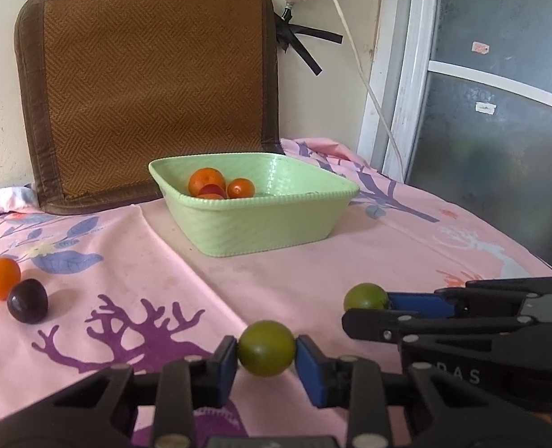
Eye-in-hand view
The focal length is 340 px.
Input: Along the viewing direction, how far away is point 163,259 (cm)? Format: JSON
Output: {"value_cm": 25.3}
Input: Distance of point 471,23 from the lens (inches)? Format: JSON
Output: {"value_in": 18.5}
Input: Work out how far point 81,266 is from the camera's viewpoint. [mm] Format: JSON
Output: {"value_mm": 230}
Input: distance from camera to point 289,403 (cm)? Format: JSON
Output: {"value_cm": 14.5}
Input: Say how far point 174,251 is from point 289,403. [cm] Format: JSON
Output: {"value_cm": 16.4}
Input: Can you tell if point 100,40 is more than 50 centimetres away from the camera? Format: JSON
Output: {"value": false}
